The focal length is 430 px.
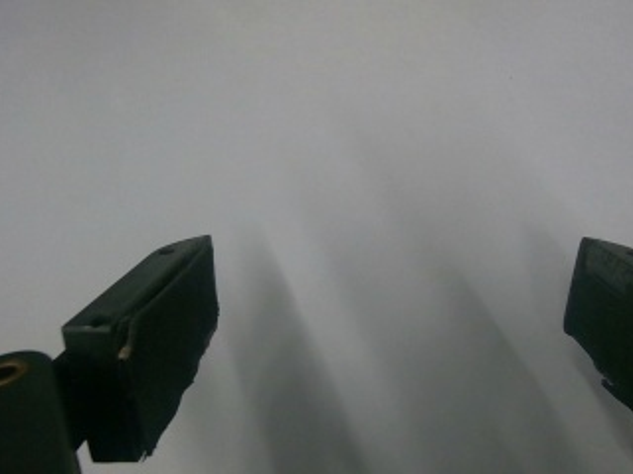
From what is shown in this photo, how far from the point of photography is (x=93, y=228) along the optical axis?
5.83 inches

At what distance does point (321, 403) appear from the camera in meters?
0.116

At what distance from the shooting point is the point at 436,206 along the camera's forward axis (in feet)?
0.451

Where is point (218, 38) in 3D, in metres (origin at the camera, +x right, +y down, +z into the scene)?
(-0.041, -0.083, 0.182)

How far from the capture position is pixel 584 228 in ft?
0.422

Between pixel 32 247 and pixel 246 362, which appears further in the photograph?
pixel 32 247

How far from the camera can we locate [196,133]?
161mm

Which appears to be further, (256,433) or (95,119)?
(95,119)

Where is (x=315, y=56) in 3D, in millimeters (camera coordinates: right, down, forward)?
(0, -73, 172)

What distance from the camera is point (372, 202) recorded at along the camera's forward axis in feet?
0.462

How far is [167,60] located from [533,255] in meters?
0.158

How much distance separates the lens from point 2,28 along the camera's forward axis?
199 mm

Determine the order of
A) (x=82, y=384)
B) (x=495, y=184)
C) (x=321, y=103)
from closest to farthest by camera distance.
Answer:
(x=82, y=384)
(x=495, y=184)
(x=321, y=103)

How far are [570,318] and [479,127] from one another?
3.29 inches

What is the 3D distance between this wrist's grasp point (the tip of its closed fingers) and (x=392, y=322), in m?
0.022

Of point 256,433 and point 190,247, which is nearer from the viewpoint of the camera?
point 190,247

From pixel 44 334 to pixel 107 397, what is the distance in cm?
8.6

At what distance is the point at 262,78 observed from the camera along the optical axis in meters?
0.170

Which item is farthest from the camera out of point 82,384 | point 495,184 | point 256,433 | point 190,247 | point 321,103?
point 321,103

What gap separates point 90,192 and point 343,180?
0.289 feet

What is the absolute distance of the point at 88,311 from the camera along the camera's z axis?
0.224 ft

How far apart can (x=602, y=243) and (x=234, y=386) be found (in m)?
0.097

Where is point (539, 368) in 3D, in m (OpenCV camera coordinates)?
(0.061, 0.036, 0.113)

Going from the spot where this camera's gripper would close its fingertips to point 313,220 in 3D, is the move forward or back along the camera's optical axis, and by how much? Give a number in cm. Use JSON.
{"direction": "forward", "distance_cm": 2.9}

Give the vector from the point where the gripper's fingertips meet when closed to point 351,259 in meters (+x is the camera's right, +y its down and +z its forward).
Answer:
(-0.006, 0.001, 0.022)

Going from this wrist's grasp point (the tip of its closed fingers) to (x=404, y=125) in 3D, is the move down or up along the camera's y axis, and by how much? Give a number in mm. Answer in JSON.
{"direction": "up", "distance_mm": 47}

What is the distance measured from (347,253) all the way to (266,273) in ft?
0.085
